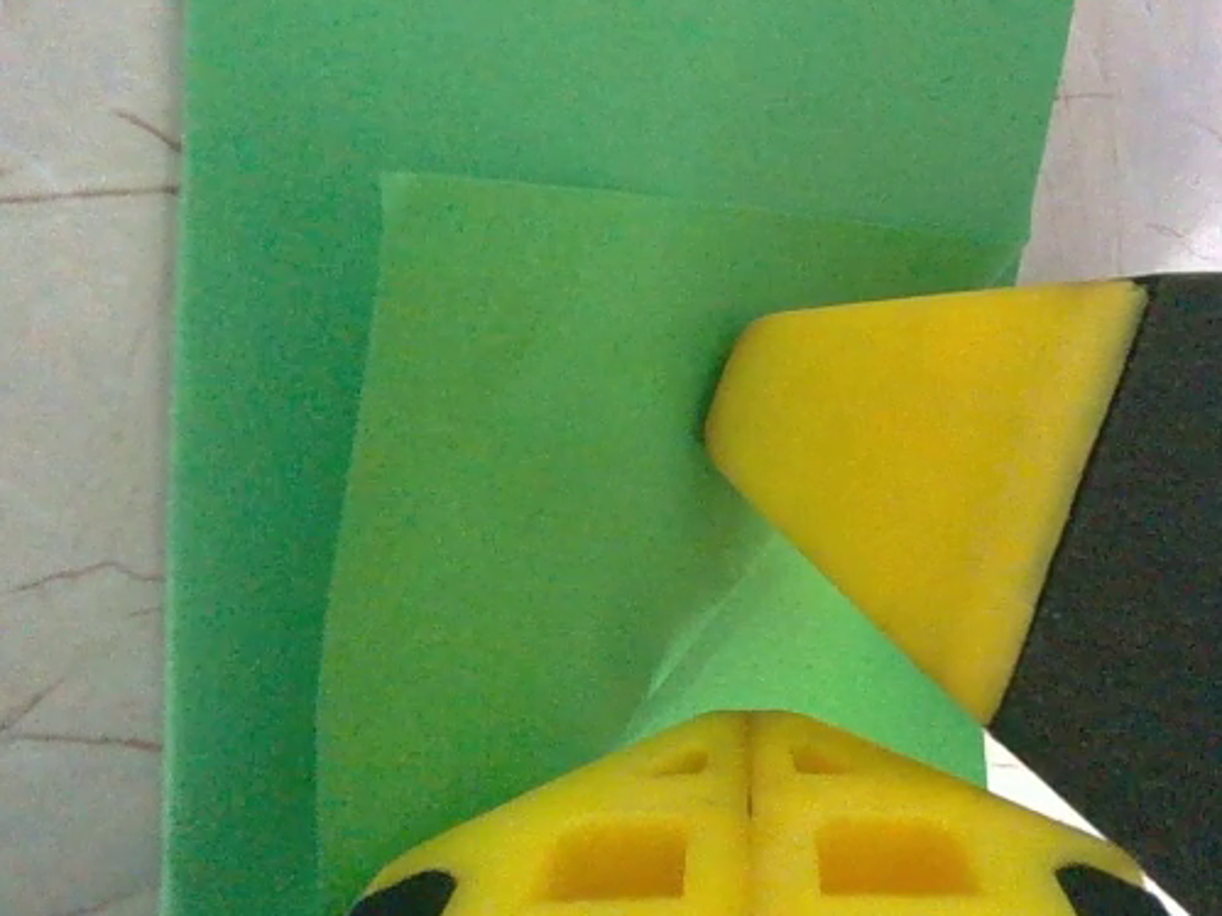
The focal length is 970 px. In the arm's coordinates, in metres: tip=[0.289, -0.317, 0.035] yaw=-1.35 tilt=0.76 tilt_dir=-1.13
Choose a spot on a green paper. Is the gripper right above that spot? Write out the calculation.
Green paper: at (539, 522)
Going straight down, the gripper lands at: (655, 701)
Error right in the image ≈ -0.013 m
Error up in the image ≈ 0.025 m
Image right, in the arm's axes = (cos(yaw), sin(yaw)) = (cos(-1.35), sin(-1.35)) = (0.219, -0.976)
Image up, in the arm's axes = (-sin(yaw), cos(yaw)) = (0.976, 0.219)
Move = error right * image right + error up * image up = -0.013 * (0.219, -0.976) + 0.025 * (0.976, 0.219) = (0.022, 0.018) m
New position = tip + move = (0.289, -0.317) + (0.022, 0.018) = (0.311, -0.299) m
Distance to move = sqrt(0.022^2 + 0.018^2) = 0.028 m
Lined up (within 0.02 m)? 0.028 >= 0.02, so no
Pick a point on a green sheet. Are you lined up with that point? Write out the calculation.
Green sheet: at (779, 8)
Going straight down, the gripper lands at: (655, 701)
Error right in the image ≈ 0.016 m
Error up in the image ≈ 0.070 m
Image right, in the arm's axes = (cos(yaw), sin(yaw)) = (cos(-1.35), sin(-1.35)) = (0.219, -0.976)
Image up, in the arm's axes = (-sin(yaw), cos(yaw)) = (0.976, 0.219)
Move = error right * image right + error up * image up = 0.016 * (0.219, -0.976) + 0.070 * (0.976, 0.219) = (0.072, 0.000) m
New position = tip + move = (0.289, -0.317) + (0.072, 0.000) = (0.361, -0.317) m
Distance to move = sqrt(0.072^2 + 0.000^2) = 0.072 m
Lined up (within 0.02 m)? 0.072 >= 0.02, so no
